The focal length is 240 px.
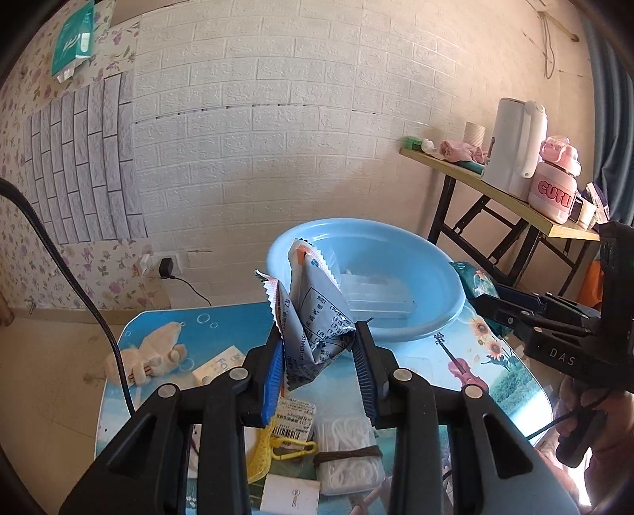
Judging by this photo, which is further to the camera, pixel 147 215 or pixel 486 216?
pixel 486 216

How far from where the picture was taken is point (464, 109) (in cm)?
67.2

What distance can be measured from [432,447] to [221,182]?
77.4 cm

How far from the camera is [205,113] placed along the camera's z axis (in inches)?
21.42

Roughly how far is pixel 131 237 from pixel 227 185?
0.41m

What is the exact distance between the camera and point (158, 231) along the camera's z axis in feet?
2.31

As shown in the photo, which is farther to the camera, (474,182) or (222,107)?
(222,107)

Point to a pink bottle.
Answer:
[555, 186]

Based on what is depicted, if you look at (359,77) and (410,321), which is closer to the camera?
(410,321)

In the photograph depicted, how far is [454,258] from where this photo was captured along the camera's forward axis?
3.609 feet

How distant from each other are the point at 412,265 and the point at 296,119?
540 millimetres

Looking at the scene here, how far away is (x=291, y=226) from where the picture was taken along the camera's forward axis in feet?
2.69

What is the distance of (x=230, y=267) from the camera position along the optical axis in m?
0.86

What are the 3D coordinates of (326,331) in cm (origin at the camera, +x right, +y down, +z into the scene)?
(0.4, 2.9, 10.5)

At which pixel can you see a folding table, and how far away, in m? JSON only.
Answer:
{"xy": [495, 194], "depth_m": 0.399}

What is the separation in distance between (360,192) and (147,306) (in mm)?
989

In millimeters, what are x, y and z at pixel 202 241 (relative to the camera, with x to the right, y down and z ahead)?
(-398, -79, 770)

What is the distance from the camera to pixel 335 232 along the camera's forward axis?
0.39 meters

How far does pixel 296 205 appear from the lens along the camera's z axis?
0.78m

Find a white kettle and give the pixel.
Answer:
(515, 147)
